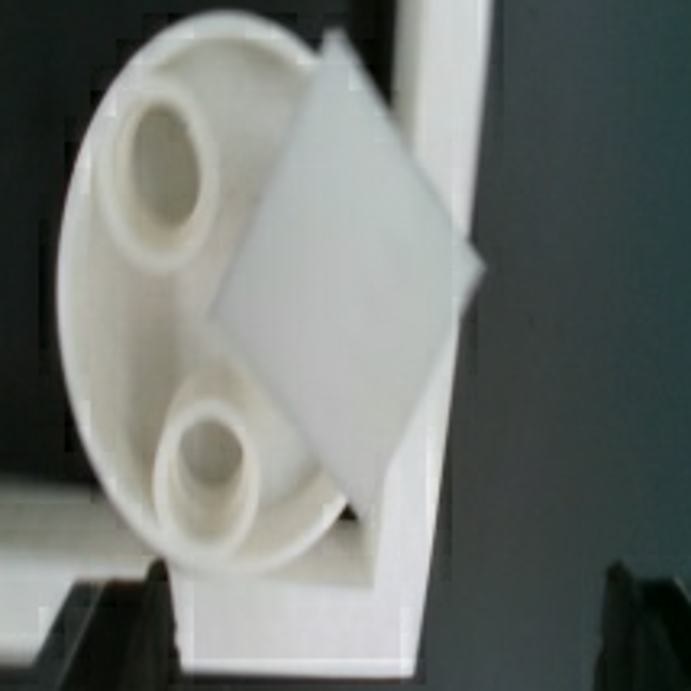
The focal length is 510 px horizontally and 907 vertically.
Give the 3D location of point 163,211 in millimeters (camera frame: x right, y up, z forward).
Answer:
(-59, 25, 167)

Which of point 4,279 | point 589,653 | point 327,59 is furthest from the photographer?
point 589,653

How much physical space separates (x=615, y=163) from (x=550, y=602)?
11.1cm

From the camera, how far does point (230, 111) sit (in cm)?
16.3

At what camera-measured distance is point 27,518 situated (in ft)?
0.57

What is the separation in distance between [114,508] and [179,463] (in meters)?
0.03

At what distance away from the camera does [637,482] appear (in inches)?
9.07

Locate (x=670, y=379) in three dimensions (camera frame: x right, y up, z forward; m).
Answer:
(0.144, -0.008, 0.225)

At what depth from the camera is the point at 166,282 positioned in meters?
0.17

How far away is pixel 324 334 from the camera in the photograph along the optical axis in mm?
91

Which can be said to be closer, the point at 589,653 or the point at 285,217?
the point at 285,217

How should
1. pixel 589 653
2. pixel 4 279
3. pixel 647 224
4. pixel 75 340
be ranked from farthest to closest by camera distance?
pixel 589 653, pixel 647 224, pixel 4 279, pixel 75 340

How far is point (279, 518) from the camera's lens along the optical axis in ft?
0.61

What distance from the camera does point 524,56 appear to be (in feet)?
0.63

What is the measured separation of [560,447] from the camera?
0.721ft

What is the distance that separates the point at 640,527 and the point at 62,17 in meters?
0.26

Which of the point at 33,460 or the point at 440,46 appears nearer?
the point at 440,46

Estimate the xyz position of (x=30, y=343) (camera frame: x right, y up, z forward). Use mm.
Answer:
(-107, 0, 176)

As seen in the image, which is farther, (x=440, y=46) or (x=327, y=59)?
(x=440, y=46)

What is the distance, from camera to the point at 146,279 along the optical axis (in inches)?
6.70

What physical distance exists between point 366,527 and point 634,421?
12.5 cm

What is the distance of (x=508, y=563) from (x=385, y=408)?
152mm

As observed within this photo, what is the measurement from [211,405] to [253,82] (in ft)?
0.19
